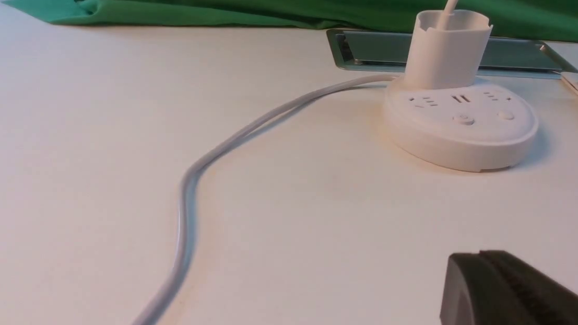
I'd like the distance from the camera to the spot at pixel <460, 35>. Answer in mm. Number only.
392
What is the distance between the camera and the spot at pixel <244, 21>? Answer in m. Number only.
0.592
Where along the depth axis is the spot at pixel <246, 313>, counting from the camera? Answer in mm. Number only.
261
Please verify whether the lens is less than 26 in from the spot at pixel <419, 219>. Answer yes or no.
Yes
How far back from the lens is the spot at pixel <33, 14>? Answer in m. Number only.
0.578
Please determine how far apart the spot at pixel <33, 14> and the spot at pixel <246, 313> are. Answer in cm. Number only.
49.8
